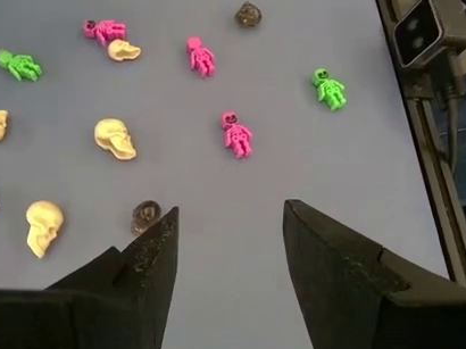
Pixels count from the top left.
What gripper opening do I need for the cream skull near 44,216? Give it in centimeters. ~2.2 centimeters
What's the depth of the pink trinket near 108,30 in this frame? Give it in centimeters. ~29.8 centimeters
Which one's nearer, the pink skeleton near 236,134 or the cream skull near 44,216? The cream skull
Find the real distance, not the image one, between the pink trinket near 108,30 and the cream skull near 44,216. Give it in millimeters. ~158 millimeters
